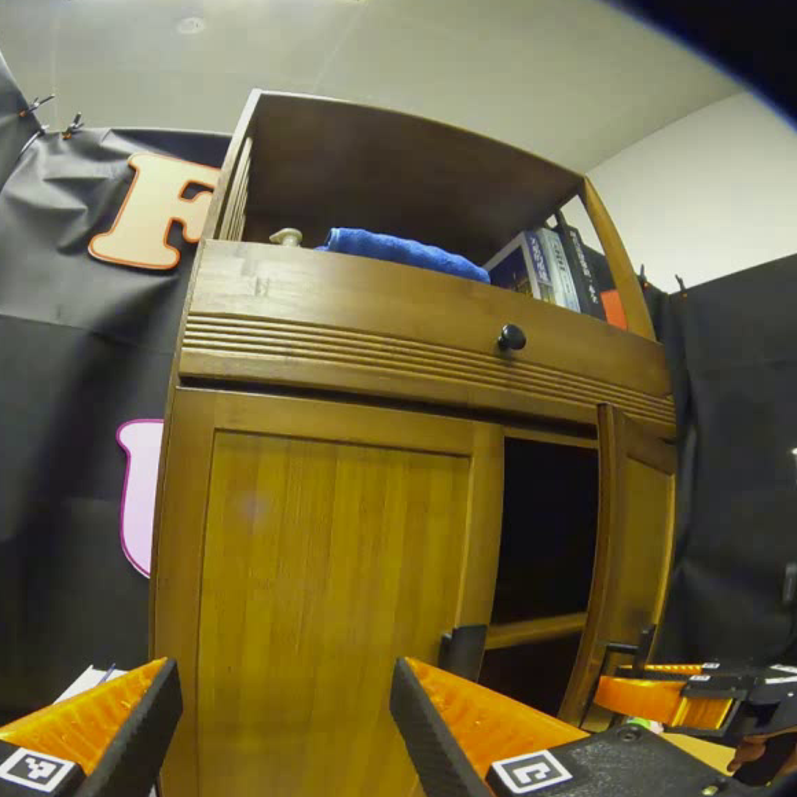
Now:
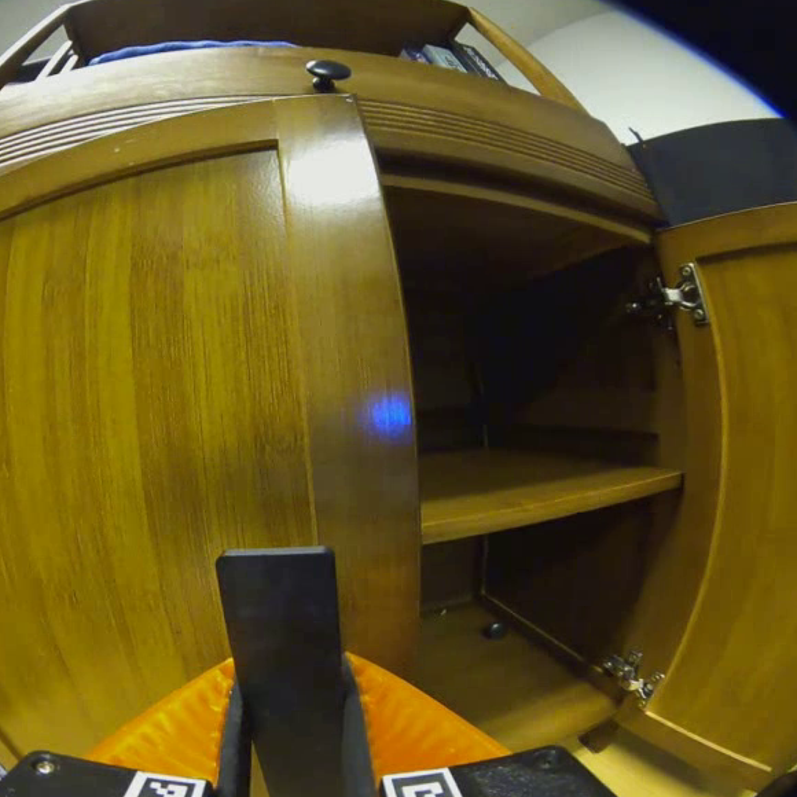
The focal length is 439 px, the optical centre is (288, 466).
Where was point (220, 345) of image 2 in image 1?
[448, 542]
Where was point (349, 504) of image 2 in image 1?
[482, 606]
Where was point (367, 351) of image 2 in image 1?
[498, 550]
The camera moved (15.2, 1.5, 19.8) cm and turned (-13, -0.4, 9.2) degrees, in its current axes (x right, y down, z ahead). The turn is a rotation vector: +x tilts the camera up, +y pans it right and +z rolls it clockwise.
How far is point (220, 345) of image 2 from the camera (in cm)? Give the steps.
Same point in image 1: (448, 542)
Lens distortion: too large to triangulate
Estimated depth: about 13.0 cm
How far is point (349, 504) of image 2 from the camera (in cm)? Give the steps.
Same point in image 1: (482, 606)
Lens distortion: too large to triangulate
Estimated depth: about 13.3 cm
